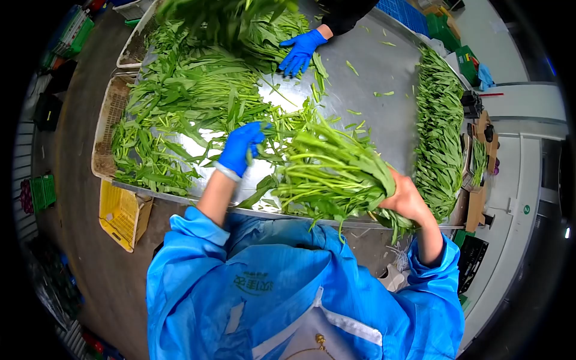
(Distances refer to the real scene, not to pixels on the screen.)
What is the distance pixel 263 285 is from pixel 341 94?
644 millimetres

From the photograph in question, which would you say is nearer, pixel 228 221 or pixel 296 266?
pixel 296 266

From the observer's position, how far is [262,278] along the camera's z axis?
0.23m

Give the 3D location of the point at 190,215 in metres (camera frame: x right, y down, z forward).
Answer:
(-0.202, 0.067, 0.323)

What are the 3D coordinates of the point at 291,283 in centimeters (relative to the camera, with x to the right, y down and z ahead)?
(-0.1, 14.1, 22.7)

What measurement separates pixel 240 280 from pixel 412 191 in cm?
33.2

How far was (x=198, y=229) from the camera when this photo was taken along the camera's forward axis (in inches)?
12.09

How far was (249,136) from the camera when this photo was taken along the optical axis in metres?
0.37

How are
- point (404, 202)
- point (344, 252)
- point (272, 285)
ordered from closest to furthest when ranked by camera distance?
point (272, 285)
point (404, 202)
point (344, 252)

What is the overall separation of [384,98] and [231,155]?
0.67m

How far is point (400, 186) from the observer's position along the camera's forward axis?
30.4 centimetres

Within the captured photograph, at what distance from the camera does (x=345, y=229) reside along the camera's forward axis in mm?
1602

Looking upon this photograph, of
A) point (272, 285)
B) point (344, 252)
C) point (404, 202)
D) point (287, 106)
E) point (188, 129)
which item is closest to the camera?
point (272, 285)

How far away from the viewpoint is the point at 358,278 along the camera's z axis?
23.8 centimetres

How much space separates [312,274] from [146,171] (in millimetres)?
579

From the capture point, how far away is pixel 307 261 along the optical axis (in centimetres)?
26.1

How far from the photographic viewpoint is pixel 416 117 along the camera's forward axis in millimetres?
716

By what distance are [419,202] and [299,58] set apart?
534 mm

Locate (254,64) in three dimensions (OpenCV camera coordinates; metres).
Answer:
(-0.120, -0.380, 0.501)

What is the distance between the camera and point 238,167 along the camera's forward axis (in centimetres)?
35.7

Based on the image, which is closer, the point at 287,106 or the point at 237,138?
the point at 237,138

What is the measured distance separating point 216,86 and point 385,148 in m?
0.66

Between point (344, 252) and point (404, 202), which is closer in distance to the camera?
point (404, 202)
